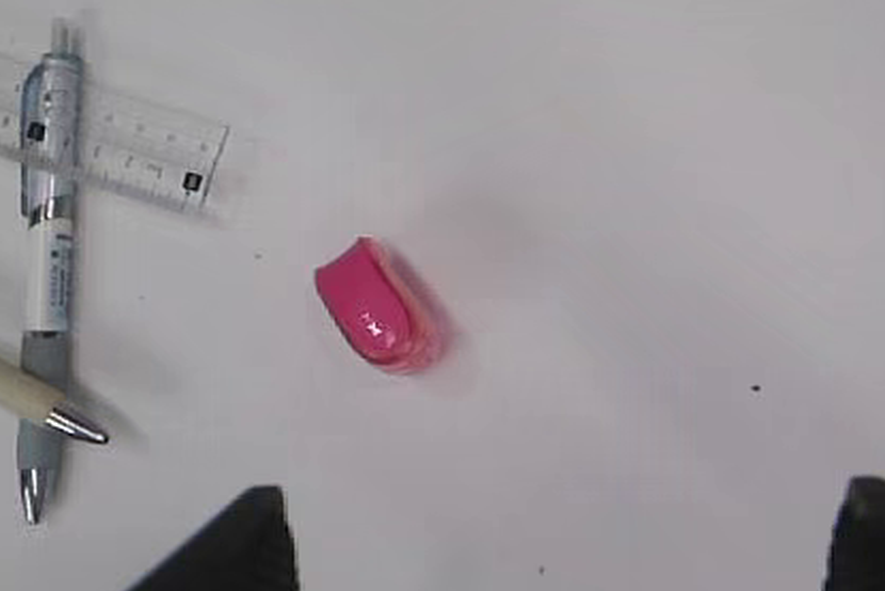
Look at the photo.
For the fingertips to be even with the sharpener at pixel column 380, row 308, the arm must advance 15.1cm.
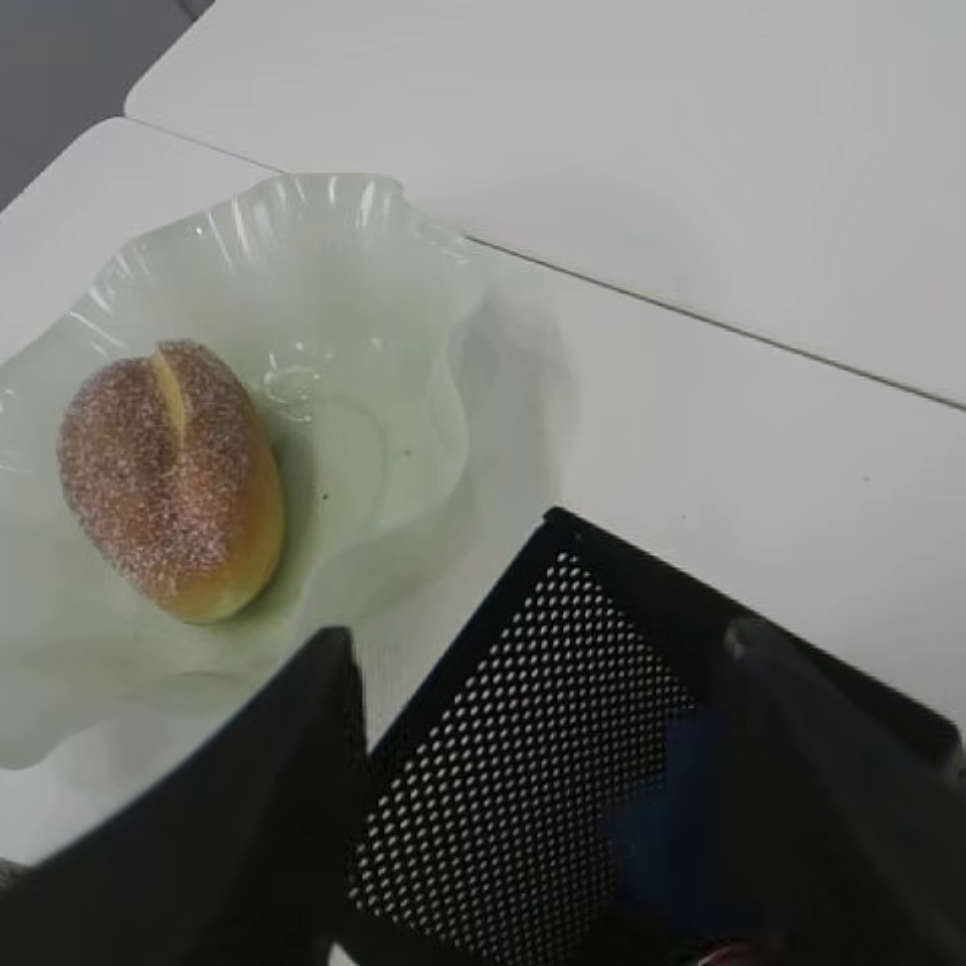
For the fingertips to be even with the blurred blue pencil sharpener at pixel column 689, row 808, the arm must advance 5.7cm.
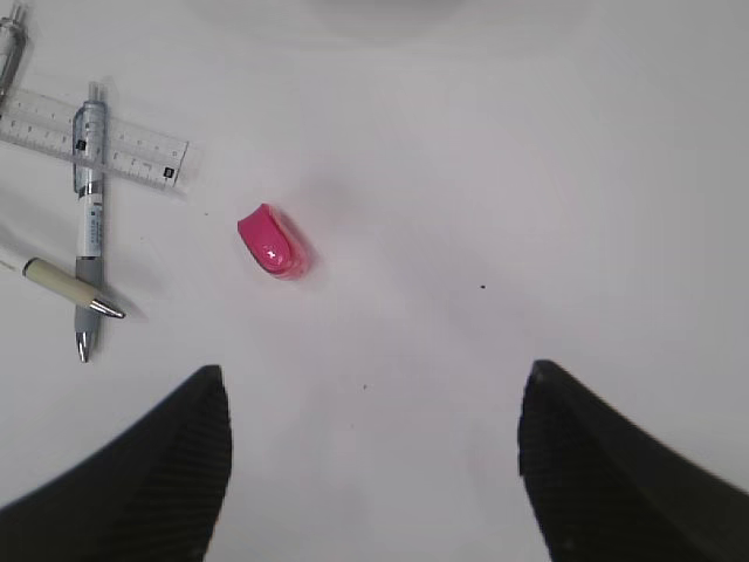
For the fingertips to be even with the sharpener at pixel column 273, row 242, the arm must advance 15.3cm.
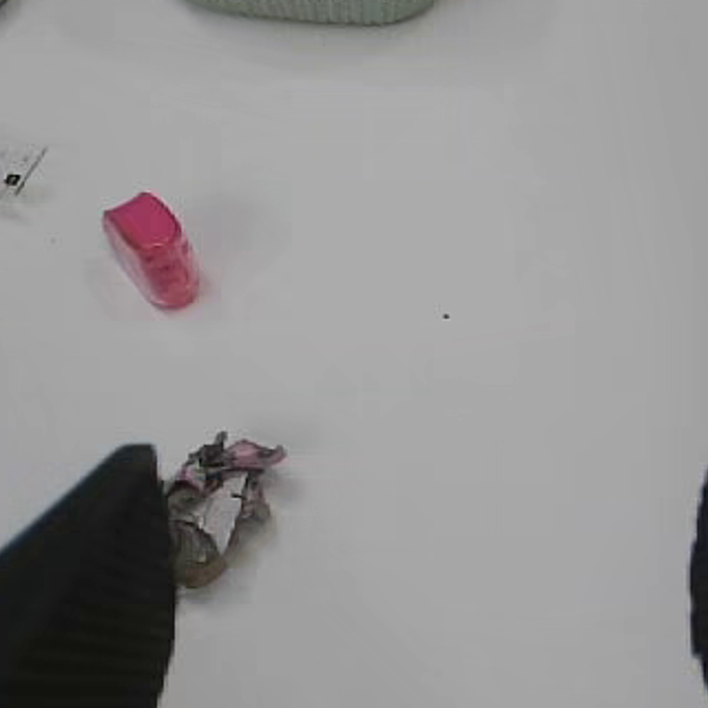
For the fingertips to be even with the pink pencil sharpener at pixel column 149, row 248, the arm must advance 24.1cm.
